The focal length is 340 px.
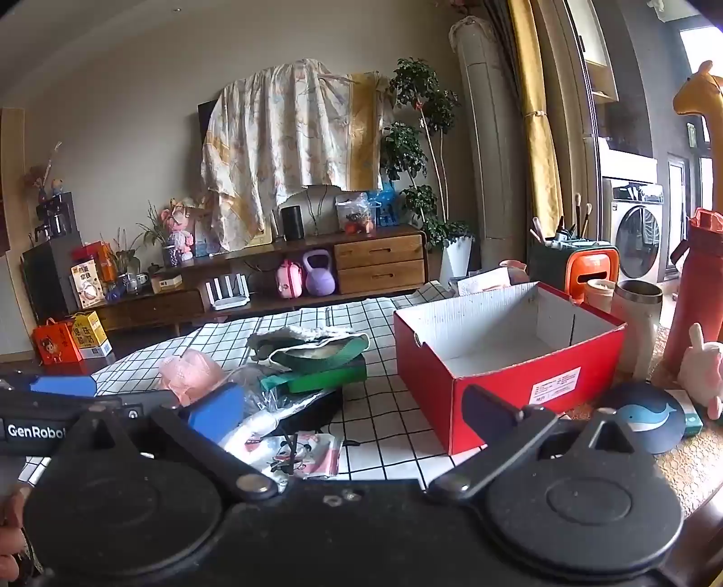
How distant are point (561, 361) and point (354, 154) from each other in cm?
181.4

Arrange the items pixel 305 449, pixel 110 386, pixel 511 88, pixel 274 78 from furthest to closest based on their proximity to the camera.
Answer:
pixel 274 78
pixel 511 88
pixel 110 386
pixel 305 449

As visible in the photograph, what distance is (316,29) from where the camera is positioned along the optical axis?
5.140ft

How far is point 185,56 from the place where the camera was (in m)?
1.565

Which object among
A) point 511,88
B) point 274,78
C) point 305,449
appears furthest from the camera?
point 274,78

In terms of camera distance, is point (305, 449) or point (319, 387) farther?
point (319, 387)

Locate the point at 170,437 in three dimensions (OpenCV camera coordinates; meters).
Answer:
(-0.049, 0.035, 0.075)

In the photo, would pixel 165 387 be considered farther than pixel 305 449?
Yes

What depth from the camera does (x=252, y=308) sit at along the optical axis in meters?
1.893

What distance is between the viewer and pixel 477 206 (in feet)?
6.092

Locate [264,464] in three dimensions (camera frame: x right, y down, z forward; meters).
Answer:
(-0.099, 0.170, 0.328)

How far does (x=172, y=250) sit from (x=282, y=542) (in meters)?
2.162

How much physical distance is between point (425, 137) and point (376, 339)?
1.560 m

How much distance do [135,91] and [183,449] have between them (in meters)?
2.640

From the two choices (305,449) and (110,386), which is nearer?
(305,449)

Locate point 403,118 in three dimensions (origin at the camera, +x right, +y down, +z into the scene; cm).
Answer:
(28.3, -110.8, 173.7)

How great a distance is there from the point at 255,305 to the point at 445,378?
173.8 cm

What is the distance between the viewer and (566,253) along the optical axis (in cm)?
56.0

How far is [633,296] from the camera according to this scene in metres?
0.351

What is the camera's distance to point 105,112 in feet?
5.327

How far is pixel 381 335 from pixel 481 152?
1.514m

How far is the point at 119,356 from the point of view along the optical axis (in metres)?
1.791

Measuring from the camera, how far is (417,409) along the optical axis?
42.0 cm
